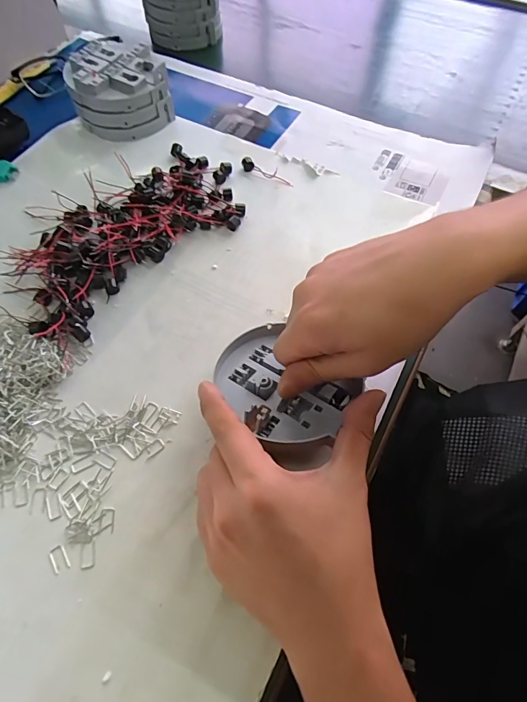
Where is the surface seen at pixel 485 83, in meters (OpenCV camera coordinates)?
(0.285, -0.344, 0.520)

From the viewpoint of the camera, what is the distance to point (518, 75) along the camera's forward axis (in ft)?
1.756

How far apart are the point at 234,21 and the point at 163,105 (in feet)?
0.912

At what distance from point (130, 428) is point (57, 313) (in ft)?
0.388

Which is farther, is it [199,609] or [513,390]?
[513,390]

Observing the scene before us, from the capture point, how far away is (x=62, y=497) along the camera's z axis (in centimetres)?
27.3

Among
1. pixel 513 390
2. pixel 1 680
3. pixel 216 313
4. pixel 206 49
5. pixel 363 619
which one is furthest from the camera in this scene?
pixel 206 49

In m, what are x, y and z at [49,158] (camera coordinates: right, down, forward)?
(-0.227, -0.204, 0.430)

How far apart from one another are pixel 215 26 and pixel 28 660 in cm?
71.1

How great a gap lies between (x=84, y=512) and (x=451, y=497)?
1.012 feet

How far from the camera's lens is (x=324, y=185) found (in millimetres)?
419

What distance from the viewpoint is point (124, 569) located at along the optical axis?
25.3 centimetres

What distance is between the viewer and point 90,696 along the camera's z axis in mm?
223

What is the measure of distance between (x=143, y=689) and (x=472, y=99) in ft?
2.165

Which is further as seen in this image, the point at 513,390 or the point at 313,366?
the point at 513,390

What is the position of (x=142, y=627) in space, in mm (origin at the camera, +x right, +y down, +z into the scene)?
(-71, 163, 239)

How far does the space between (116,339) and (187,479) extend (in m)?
0.133

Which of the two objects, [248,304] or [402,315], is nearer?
[402,315]

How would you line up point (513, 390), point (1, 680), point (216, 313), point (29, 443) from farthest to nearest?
point (513, 390) → point (216, 313) → point (29, 443) → point (1, 680)

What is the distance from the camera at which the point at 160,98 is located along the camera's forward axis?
441 mm

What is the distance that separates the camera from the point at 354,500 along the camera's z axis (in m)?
0.224

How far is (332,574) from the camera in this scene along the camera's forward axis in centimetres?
20.2

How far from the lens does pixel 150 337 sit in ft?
1.108
